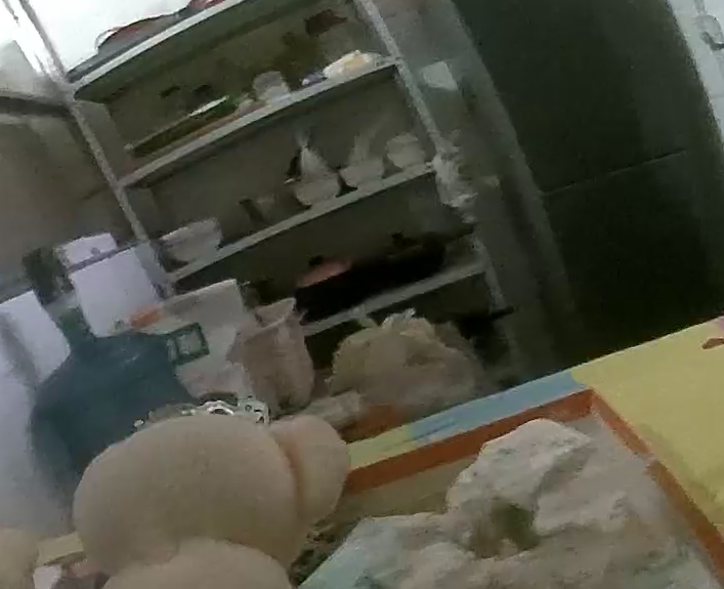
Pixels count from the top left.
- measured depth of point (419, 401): 1.08 metres
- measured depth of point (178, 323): 1.39 metres
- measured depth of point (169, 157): 1.94 metres
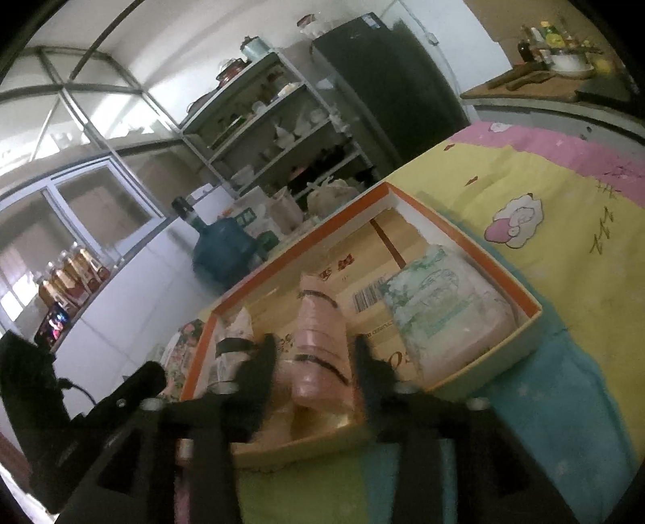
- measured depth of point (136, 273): 0.73 metres
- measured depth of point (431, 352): 0.10 metres
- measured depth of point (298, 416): 0.15 metres
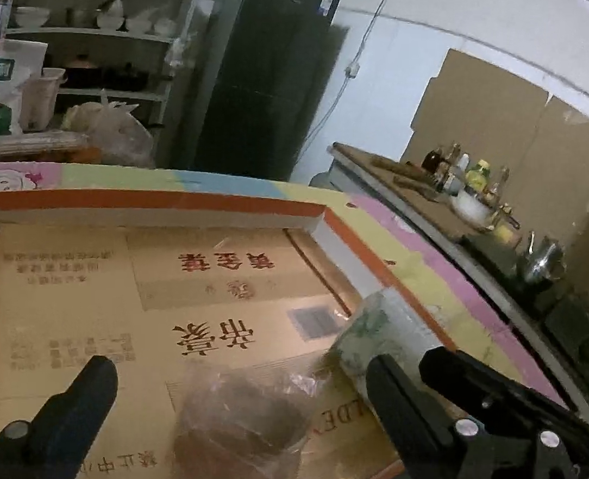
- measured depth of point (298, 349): 0.20 metres
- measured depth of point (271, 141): 2.03 metres
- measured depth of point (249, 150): 1.99 metres
